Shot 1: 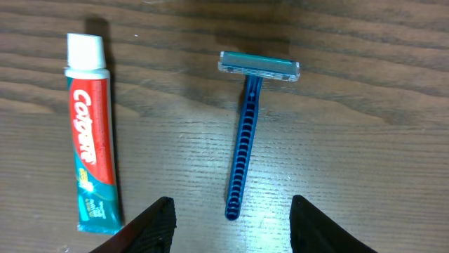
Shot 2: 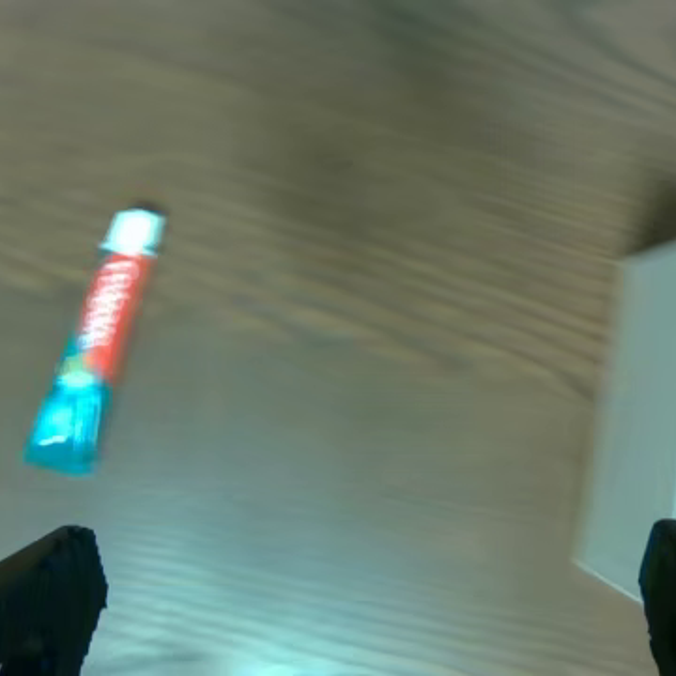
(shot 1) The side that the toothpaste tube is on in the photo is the left.
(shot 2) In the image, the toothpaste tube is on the left.
